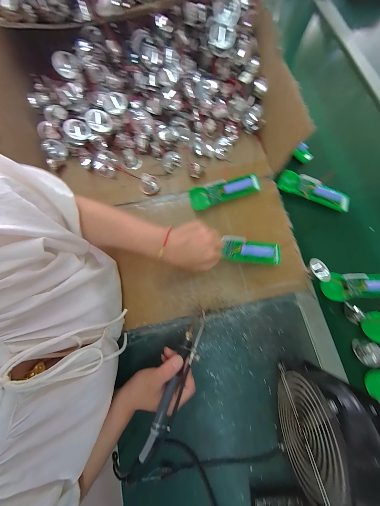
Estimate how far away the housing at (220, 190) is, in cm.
40.7
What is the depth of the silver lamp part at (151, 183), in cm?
40.1
